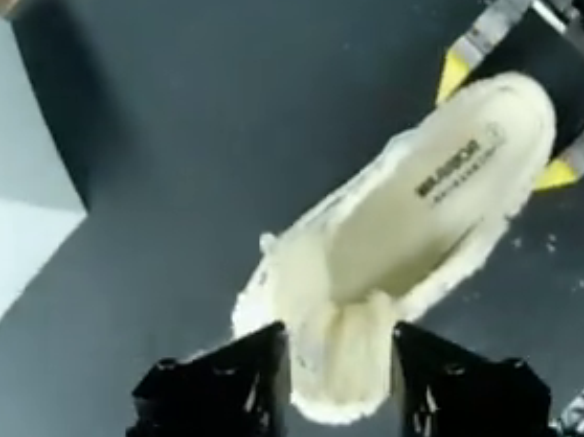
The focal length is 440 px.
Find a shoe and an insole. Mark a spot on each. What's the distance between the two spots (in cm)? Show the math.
Shoe: pixel (421, 216), depth ≈ 27.9 cm
Insole: pixel (463, 170), depth ≈ 28.0 cm
Gap in the image plane ≈ 4.1 cm
Depth gap = 28.0 - 27.9 = 0.1 cm
Distance = √(gap in the image plane² + depth gap²) = √(4.1² + 0.1²) = 4.1 cm
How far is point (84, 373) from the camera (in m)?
0.319
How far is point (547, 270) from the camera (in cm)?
28.2
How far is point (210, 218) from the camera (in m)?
0.326
